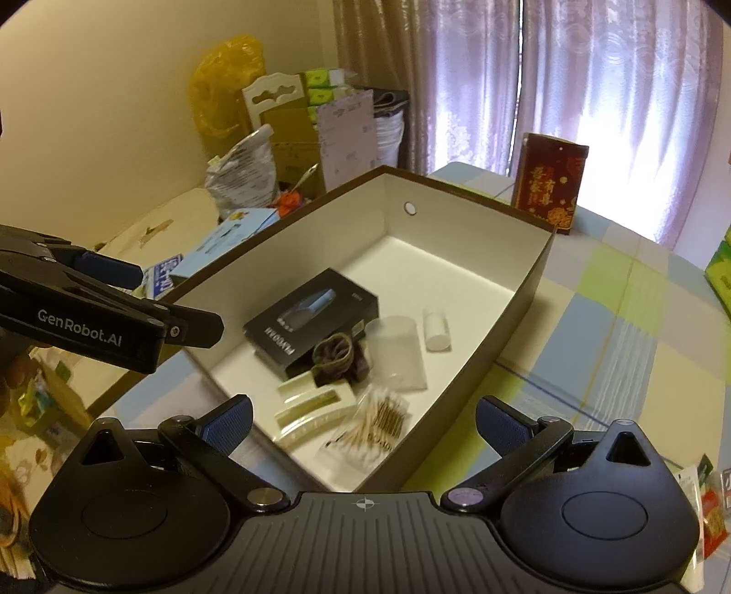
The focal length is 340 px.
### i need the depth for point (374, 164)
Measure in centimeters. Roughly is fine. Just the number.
139

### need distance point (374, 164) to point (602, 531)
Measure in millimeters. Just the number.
1518

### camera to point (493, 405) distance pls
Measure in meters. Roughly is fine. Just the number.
0.11

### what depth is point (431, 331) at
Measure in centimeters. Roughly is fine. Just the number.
35

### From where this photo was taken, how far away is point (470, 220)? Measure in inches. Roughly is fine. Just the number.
16

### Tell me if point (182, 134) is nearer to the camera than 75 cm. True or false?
false

